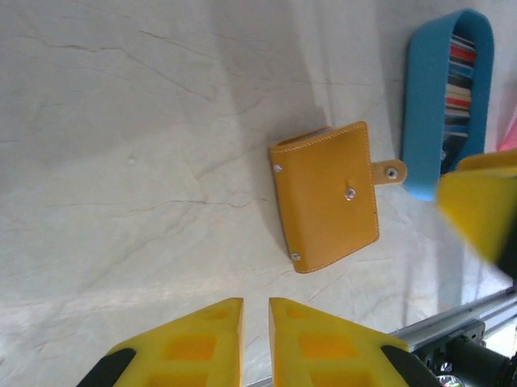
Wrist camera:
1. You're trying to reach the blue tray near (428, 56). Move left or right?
right
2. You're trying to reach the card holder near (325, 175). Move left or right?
right
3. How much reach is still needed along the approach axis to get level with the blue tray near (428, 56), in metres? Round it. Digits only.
0.26
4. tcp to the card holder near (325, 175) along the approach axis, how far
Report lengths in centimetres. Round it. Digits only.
15
